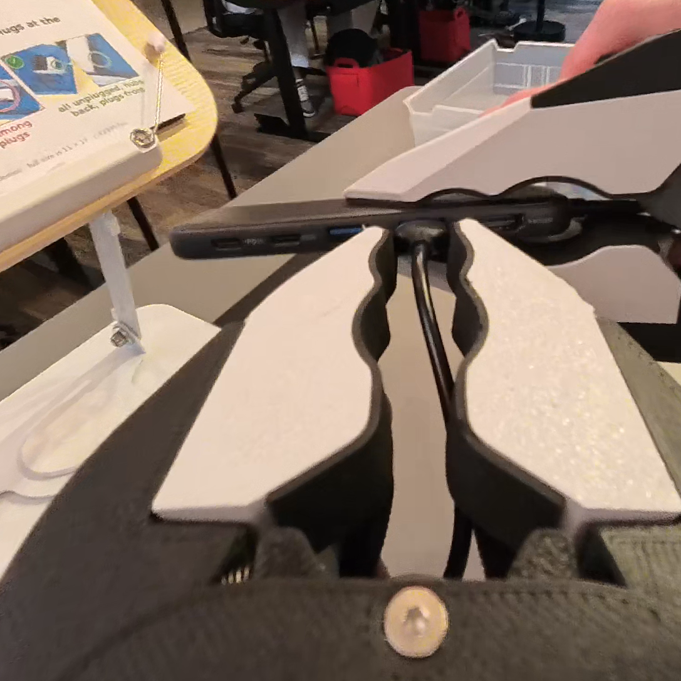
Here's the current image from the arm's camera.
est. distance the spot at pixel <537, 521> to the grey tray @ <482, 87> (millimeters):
612
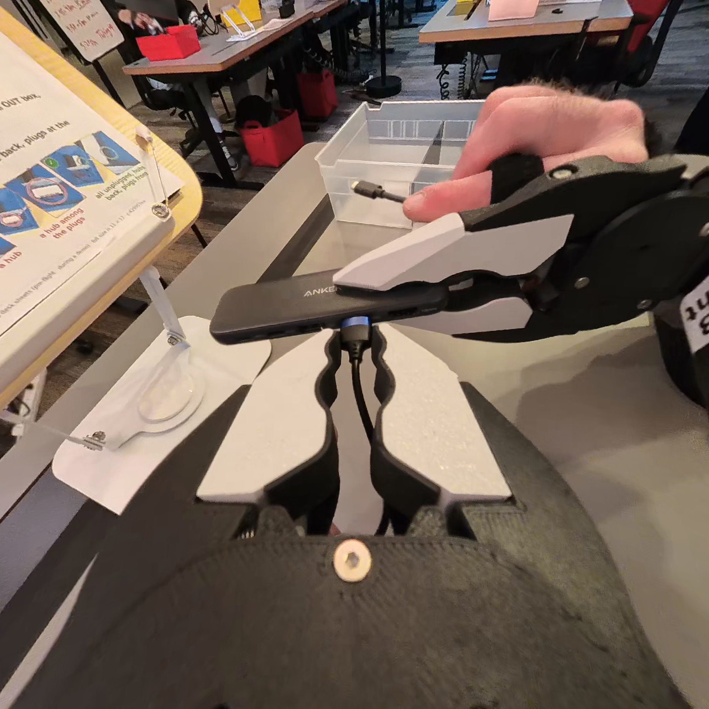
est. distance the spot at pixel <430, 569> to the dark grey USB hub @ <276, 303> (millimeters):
130
